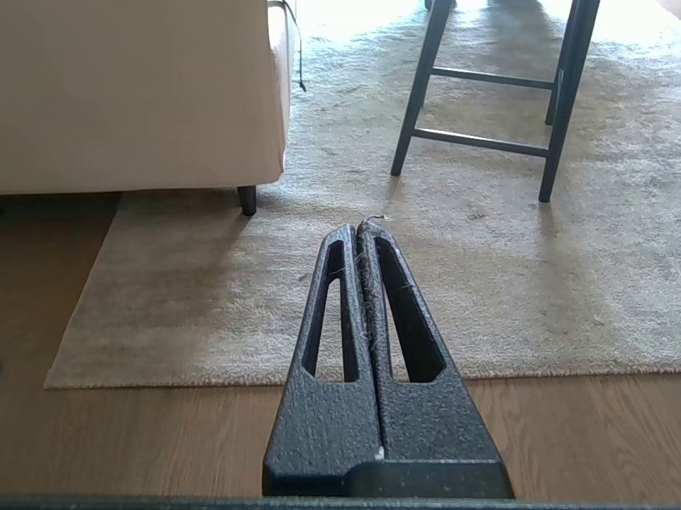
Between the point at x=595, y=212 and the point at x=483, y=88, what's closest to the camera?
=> It looks like the point at x=595, y=212 is nearer.
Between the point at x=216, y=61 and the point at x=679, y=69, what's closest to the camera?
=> It looks like the point at x=216, y=61 is nearer.
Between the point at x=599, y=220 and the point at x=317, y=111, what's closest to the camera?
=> It looks like the point at x=599, y=220 is nearer.
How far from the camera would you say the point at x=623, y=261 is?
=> It's roughly 1.011 m from the lens.
